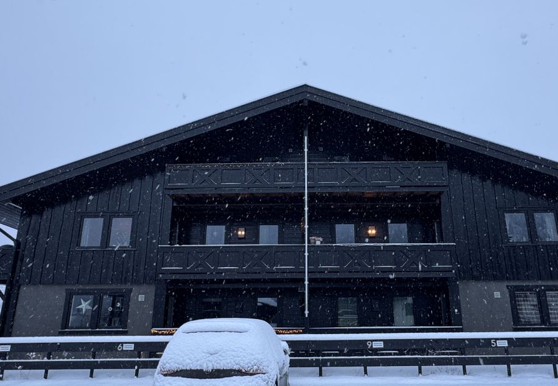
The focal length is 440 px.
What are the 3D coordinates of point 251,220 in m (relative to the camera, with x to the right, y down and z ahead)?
(-1.23, 1.28, 20.64)

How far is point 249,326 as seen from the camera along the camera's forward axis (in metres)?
7.38

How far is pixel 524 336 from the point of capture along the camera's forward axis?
11425 millimetres

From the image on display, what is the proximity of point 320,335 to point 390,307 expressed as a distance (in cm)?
822

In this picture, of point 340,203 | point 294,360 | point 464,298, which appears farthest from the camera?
point 340,203

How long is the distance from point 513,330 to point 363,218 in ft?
24.9

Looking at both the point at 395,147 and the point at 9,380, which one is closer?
the point at 9,380

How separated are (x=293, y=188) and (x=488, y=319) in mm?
9254

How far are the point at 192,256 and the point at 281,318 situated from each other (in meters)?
4.91

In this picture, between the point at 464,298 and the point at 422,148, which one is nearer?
the point at 464,298

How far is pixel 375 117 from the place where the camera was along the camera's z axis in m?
18.8

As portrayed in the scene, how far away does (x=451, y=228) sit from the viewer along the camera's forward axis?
17.8 metres

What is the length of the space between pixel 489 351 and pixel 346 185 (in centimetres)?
843

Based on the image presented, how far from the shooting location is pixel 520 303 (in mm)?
16821

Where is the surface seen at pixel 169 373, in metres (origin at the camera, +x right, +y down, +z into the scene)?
(-1.56, 2.60, 6.43)

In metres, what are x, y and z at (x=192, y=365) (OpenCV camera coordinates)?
(-1.23, 2.47, 6.39)

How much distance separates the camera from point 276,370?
6866mm

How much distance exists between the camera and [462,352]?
1520cm

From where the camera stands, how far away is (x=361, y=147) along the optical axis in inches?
820

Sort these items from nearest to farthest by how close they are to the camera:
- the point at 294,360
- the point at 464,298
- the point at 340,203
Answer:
the point at 294,360 < the point at 464,298 < the point at 340,203

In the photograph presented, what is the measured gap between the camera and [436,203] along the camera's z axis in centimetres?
1915

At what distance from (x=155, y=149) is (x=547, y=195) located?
16.7 metres

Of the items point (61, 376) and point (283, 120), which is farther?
point (283, 120)
